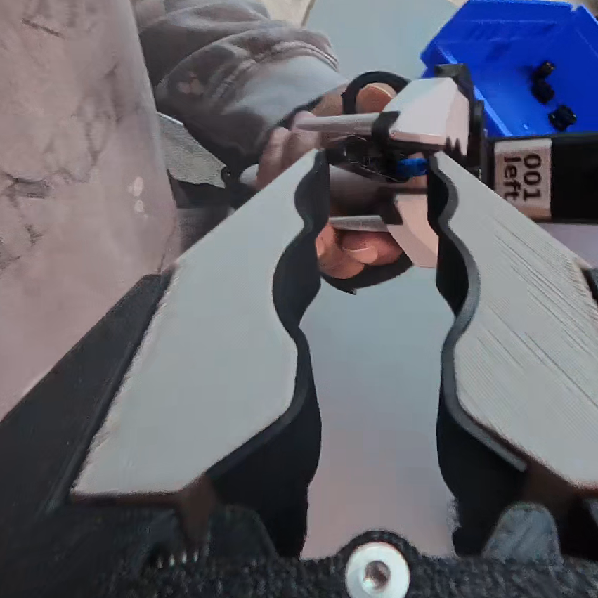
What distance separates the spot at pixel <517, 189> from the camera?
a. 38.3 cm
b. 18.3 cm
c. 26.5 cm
c.
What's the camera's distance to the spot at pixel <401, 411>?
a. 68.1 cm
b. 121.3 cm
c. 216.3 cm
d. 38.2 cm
d.
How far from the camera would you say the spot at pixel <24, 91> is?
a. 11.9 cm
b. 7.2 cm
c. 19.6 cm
c.
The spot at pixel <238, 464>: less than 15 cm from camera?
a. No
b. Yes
b.
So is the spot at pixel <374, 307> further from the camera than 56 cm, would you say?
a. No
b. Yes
a.
